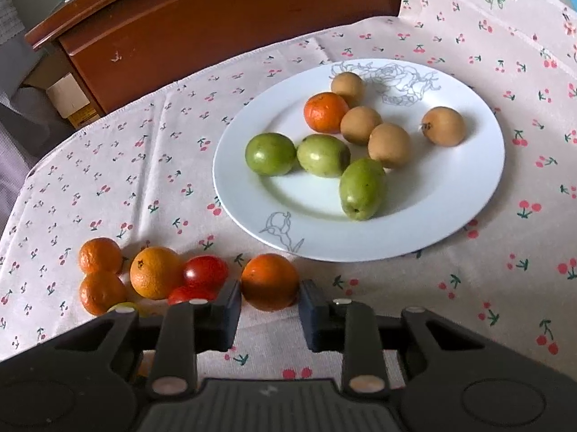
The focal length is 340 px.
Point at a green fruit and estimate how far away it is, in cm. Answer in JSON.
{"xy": [323, 154], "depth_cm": 19.5}
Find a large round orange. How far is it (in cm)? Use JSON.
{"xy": [271, 280], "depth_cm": 13.6}
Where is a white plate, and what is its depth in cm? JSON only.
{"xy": [293, 211], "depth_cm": 19.6}
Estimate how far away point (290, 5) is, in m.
0.334
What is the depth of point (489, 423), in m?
0.039
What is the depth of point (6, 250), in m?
0.294
